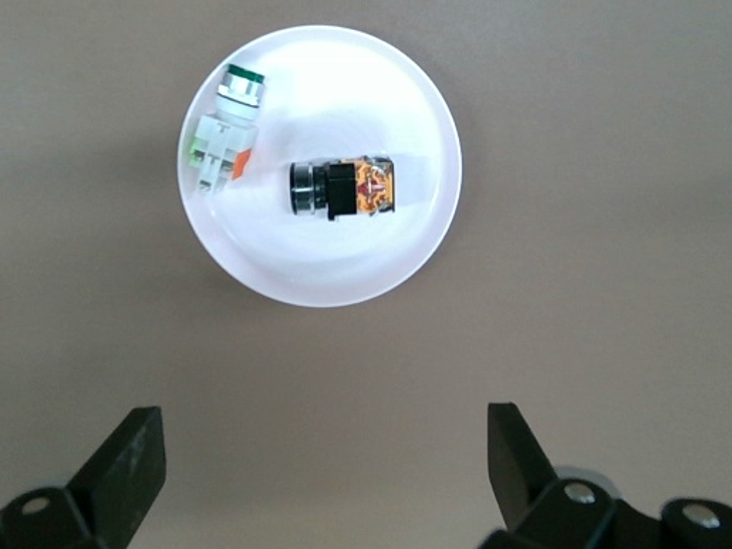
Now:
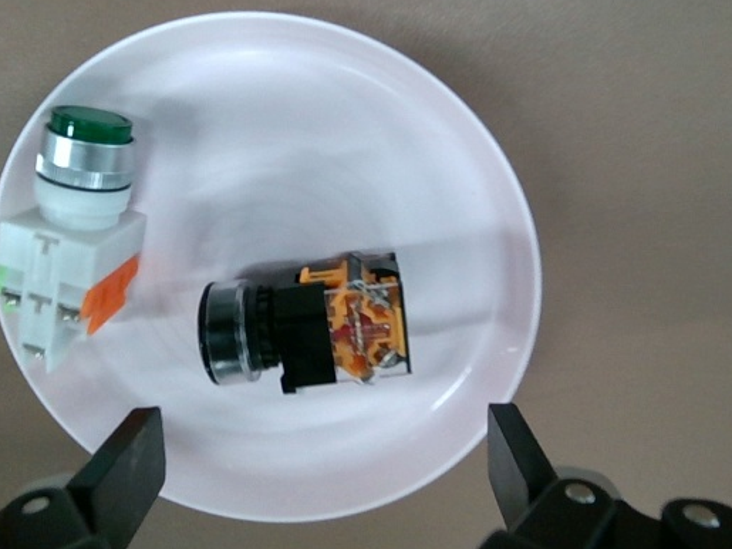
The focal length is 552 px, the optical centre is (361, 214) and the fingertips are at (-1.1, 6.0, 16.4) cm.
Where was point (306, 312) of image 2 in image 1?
[345, 175]
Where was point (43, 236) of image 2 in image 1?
[221, 124]
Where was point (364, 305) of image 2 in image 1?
[373, 174]
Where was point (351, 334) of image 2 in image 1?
[366, 189]
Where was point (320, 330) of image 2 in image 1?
[351, 183]
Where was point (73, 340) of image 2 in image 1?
[222, 184]
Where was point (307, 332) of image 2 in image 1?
[345, 183]
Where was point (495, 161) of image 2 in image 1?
[443, 111]
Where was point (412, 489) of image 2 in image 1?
[392, 285]
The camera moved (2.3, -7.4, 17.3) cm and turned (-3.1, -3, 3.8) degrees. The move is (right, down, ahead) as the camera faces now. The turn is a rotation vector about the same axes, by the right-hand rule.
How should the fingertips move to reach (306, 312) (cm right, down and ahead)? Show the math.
Same point in image 1: (345, 175)
Lens distortion: small
With the camera's turn undone = (345, 175) rotated by (3.1, 3, -3.8) degrees = (370, 145)
Parallax in y = 145 − 312 = -167 px
Pixels from centre = 145 − 214 = -69 px
Depth = (focal length × move down − pixels from centre × move ahead) / parallax = (552 × (-7.4) − (-69) × 17.3) / (-167) = (-4084.8 − (-1193.7)) / (-167) = -2891.1 / (-167) = 17.3 cm
Right of the camera = (x − centre x) × depth / focal length = (306 − 361) × 17.3 / 552 = -1.7 cm
Down from the camera = (y − centre y) × depth / focal length = (312 − 214) × 17.3 / 552 = 3.1 cm
Offset = (right, down, depth) − fingertips = (-1.7, 3.1, 17.3) − (-1.1, 6.0, 16.4) = (-0.6, -2.9, 0.9) cm
Would closing now pinch that exact spot? no
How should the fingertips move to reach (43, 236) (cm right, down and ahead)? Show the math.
Same point in image 1: (221, 124)
Lens distortion: small
With the camera's turn undone = (221, 124) rotated by (3.1, 3, -3.8) degrees = (244, 103)
Parallax in x = 244 − 43 = 201 px
Pixels from centre = 244 − 361 = -117 px
Depth = (focal length × move right − pixels from centre × move ahead) / parallax = (552 × 2.3 − (-117) × 17.3) / 201 = (1269.6 − (-2024.1)) / 201 = 3293.7 / 201 = 16.4 cm
Right of the camera = (x − centre x) × depth / focal length = (43 − 361) × 16.4 / 552 = -9.4 cm
Down from the camera = (y − centre y) × depth / focal length = (236 − 214) × 16.4 / 552 = 0.7 cm
Offset = (right, down, depth) − fingertips = (-9.4, 0.7, 16.4) − (-1.1, 6.0, 16.4) = (-8.3, -5.3, 0.0) cm
Would closing now pinch that exact spot? no
